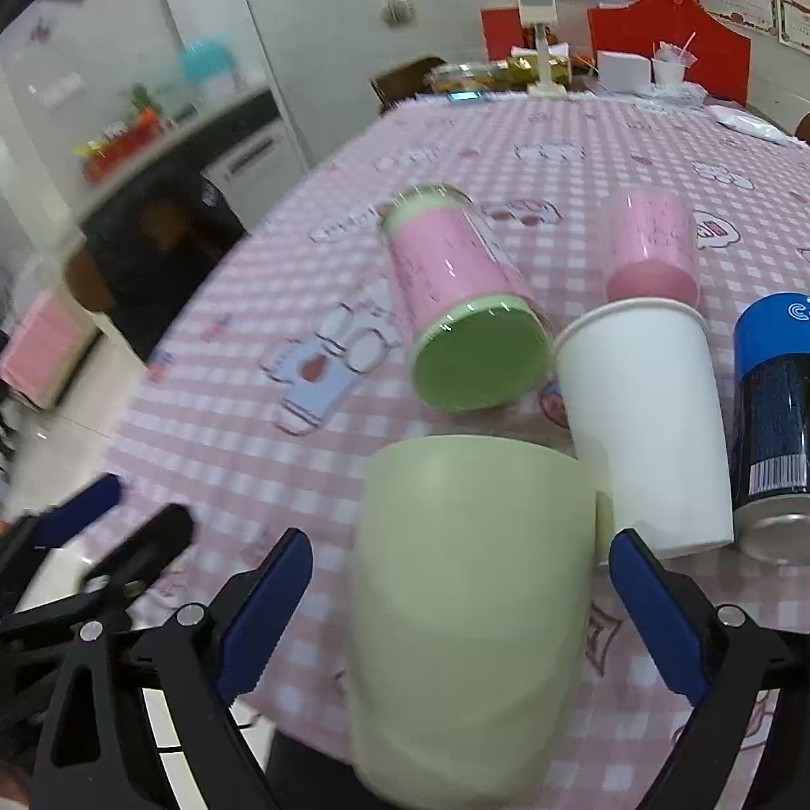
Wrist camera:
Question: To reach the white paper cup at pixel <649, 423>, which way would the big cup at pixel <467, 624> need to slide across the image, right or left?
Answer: right

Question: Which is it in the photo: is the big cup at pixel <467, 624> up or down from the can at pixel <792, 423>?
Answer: down

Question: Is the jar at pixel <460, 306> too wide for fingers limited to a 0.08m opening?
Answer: No.

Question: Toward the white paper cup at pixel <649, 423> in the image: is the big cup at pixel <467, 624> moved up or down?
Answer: up

